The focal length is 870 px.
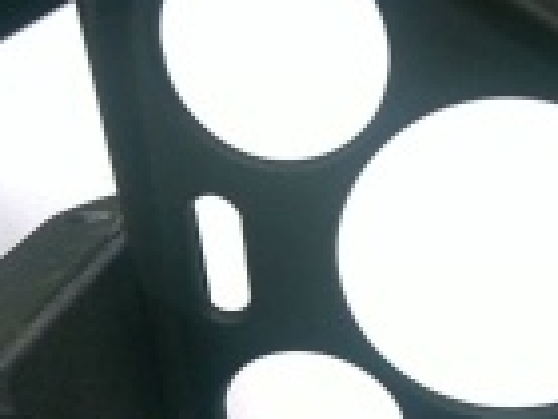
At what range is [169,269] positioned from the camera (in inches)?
3.22

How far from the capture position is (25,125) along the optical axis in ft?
1.402

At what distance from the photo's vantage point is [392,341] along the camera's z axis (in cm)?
7.7

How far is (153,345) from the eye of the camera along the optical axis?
0.086 metres

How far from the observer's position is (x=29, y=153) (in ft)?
1.350

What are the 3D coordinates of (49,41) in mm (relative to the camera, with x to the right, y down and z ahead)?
(-110, -83, 470)

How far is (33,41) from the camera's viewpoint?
476 millimetres

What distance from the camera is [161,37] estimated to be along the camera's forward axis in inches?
3.05

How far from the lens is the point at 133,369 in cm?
8.5

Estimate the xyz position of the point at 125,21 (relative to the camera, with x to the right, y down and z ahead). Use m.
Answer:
(-0.012, -0.016, 0.078)

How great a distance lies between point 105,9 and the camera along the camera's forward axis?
0.078 metres
